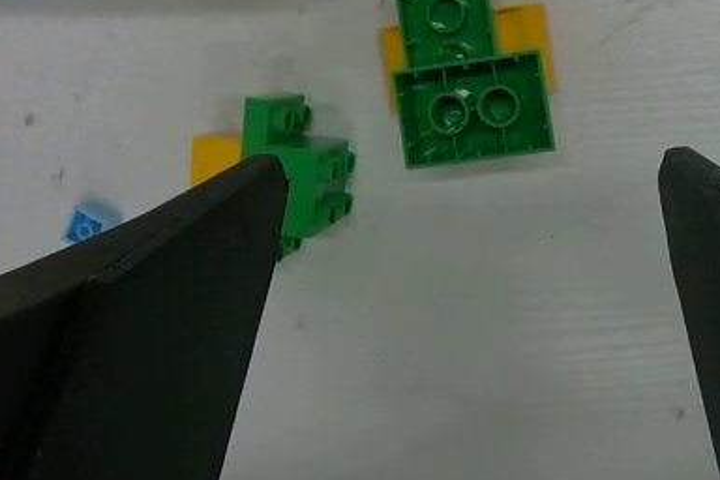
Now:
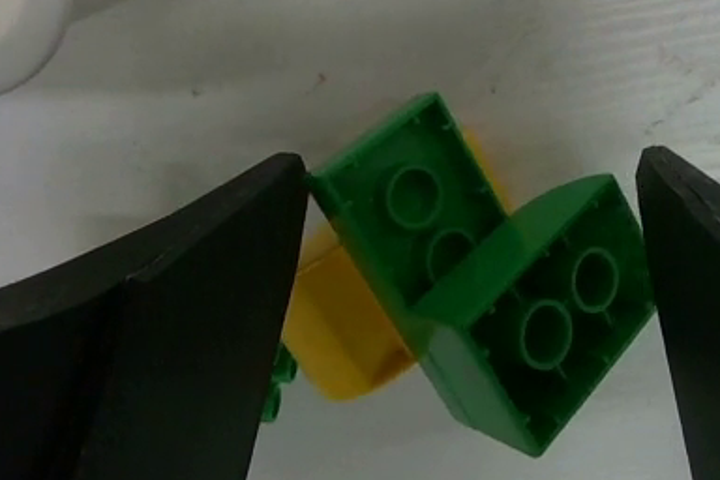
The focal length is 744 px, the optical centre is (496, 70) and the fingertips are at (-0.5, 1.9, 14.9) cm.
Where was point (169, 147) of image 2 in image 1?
[280, 49]
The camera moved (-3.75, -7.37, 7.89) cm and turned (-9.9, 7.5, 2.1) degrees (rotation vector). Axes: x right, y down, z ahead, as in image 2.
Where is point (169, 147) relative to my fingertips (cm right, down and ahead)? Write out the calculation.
Same point in image 1: (280, 49)
Lens distortion: small
With the camera's turn undone = (280, 49) rotated by (9.9, -7.5, -2.1) degrees = (161, -76)
Parallax in y = -76 − 147 = -223 px
Pixels from centre = -76 − 70 = -146 px
Depth = (focal length × move down − pixels from centre × move ahead) / parallax = (744 × (-7.37) − (-146) × 7.89) / (-223) = (-5483.28 − (-1151.94)) / (-223) = -4331.34 / (-223) = 19.4 cm
Right of the camera = (x − centre x) × depth / focal length = (169 − 496) × 19.4 / 744 = -8.5 cm
Down from the camera = (y − centre y) × depth / focal length = (147 − 70) × 19.4 / 744 = 2.0 cm
From the fingertips = (right, down, depth) − fingertips = (-8.5, 2.0, 19.4) − (-0.5, 1.9, 14.9) = (-8.0, 0.1, 4.5) cm
Would closing now pinch that exact spot? no
